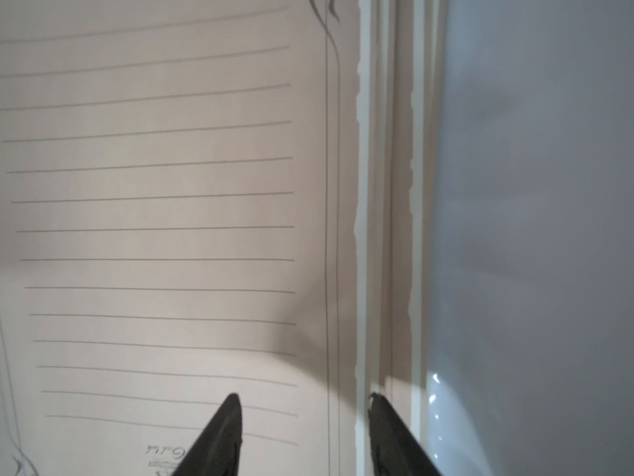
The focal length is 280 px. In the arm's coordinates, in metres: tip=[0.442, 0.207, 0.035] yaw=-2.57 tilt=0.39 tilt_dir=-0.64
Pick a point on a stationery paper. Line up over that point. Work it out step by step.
Stationery paper: pixel (158, 213)
Spot straight below the gripper: (310, 379)
Error right in the picture ≈ -0.062 m
Error up in the picture ≈ 0.061 m
Picture right, in the arm's axes = (cos(yaw), sin(yaw)) = (cos(-2.57), sin(-2.57)) = (-0.841, -0.541)
Picture up, in the arm's axes = (-sin(yaw), cos(yaw)) = (0.541, -0.841)
Move = error right × picture right + error up × picture up = -0.062 × (-0.841, -0.541) + 0.061 × (0.541, -0.841) = (0.085, -0.018) m
Target = tip + move = (0.442, 0.207) + (0.085, -0.018) = (0.527, 0.189) m
Length of the move = √(0.085² + (-0.018)²) = 0.087 m
Lined up before the move (within 0.02 m)? 0.087 ≥ 0.02, so no
